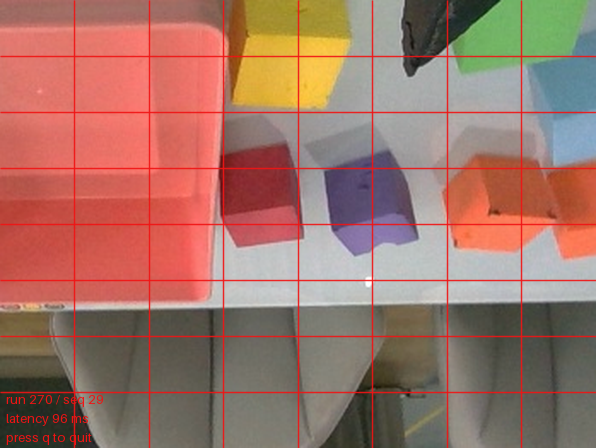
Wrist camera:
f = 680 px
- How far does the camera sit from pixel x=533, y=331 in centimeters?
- 115.3 centimetres
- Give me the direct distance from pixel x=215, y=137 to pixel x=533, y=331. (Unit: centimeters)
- 91.5 centimetres
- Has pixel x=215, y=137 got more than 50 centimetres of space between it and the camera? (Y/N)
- N
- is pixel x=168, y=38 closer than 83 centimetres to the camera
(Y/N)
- Y
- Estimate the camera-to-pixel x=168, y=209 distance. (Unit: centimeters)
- 61.6 centimetres
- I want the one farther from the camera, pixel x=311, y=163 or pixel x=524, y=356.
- Pixel x=524, y=356
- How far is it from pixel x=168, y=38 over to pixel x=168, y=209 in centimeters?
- 20.4 centimetres
